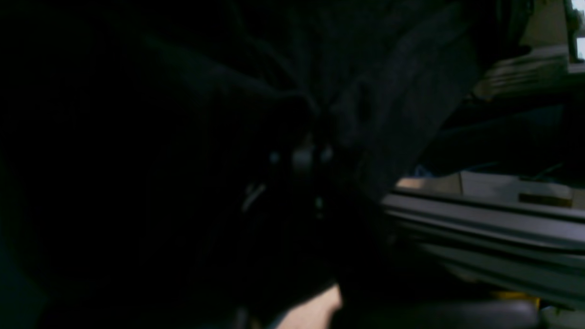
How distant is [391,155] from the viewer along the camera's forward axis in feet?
0.55

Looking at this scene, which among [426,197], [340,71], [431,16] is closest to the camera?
[340,71]

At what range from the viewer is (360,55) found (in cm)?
14.8

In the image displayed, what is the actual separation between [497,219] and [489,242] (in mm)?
25

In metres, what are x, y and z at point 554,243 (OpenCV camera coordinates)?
(0.211, 0.063, 0.199)

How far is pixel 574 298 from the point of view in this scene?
0.653 feet

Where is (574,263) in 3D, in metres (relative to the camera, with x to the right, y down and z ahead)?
(0.220, 0.077, 0.191)

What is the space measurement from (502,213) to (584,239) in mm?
58

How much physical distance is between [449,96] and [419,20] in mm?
68

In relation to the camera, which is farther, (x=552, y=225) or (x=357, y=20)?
(x=552, y=225)

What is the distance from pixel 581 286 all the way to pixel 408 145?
0.606 ft

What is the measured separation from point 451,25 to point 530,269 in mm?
218

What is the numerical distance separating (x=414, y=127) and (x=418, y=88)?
0.096 ft

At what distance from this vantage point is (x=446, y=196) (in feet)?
0.93

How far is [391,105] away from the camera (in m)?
0.17

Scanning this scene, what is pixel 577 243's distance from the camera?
0.19 metres

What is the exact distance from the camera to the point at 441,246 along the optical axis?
26.1 centimetres

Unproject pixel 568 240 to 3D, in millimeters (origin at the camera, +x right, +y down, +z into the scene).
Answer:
(217, 60, 194)

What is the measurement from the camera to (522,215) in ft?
0.75

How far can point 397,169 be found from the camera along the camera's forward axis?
0.562ft

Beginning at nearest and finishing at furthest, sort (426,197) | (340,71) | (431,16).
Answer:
1. (340,71)
2. (431,16)
3. (426,197)

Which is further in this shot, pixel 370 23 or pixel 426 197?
pixel 426 197
